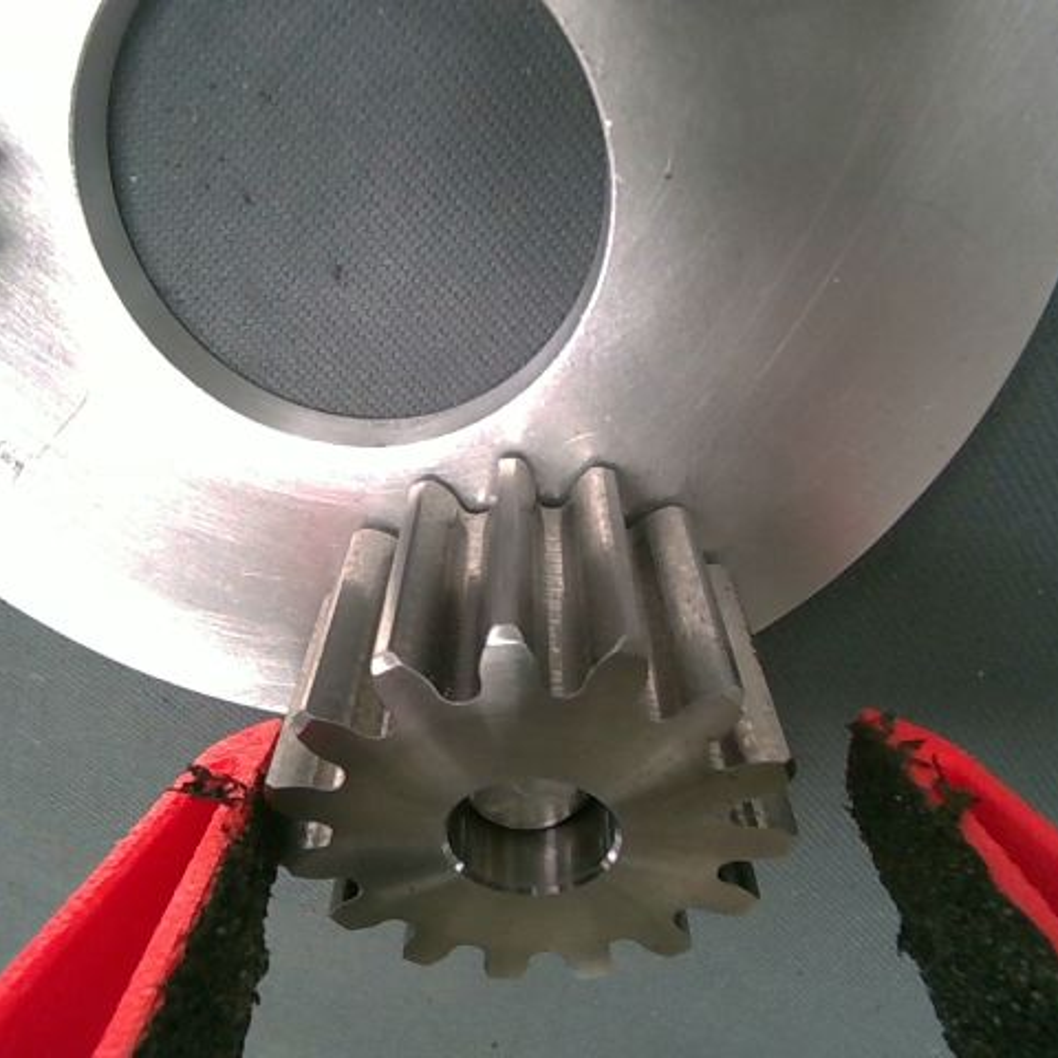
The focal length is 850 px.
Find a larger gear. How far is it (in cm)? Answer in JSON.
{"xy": [536, 728], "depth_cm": 7.2}
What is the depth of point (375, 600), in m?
0.087
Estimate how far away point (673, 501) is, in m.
0.096
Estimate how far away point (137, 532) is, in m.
0.100
